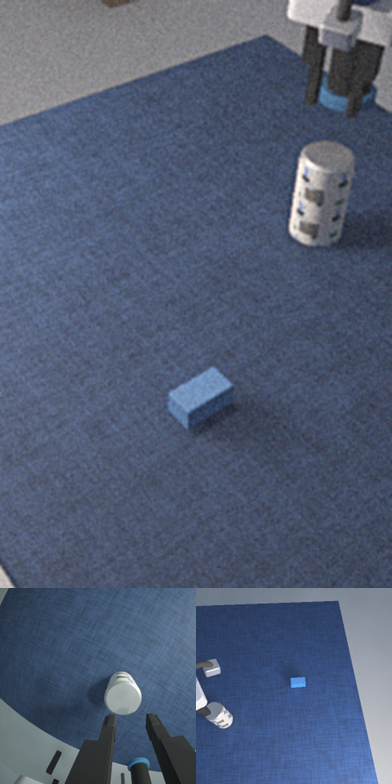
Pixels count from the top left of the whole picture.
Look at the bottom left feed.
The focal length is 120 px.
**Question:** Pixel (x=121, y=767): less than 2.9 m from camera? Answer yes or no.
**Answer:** Yes

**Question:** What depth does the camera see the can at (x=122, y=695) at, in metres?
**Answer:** 0.194 m

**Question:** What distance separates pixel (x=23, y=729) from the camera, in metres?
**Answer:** 1.641 m

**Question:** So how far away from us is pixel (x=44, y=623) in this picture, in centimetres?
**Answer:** 30.6 cm

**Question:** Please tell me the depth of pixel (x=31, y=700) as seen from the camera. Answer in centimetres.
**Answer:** 38.0 cm

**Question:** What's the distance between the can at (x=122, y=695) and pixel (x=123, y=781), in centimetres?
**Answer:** 192.3 cm

